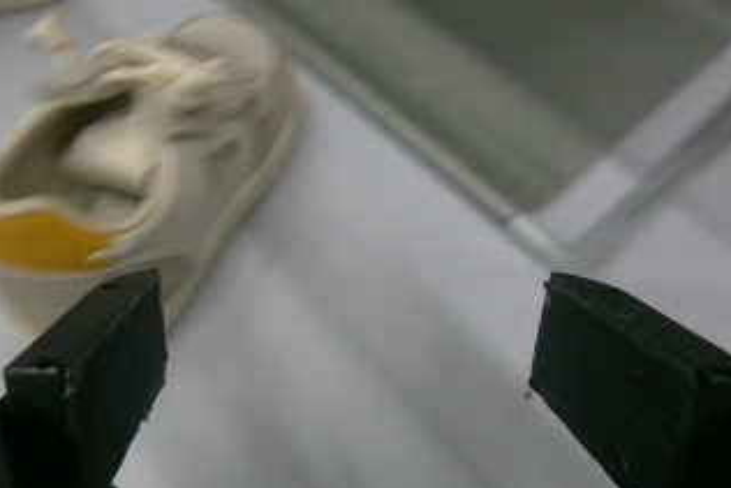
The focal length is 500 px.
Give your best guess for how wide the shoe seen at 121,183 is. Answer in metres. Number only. 0.071
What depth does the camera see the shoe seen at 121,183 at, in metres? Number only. 0.166
